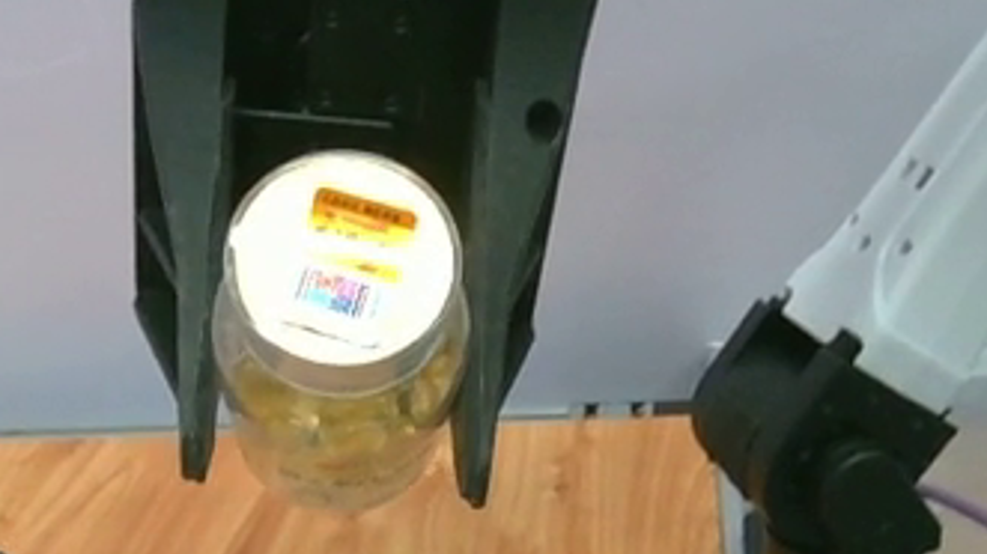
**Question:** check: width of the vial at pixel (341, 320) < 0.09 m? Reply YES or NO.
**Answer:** YES

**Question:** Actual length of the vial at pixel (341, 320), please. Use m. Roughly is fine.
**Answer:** 0.07 m

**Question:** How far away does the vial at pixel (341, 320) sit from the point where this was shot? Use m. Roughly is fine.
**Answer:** 0.19 m

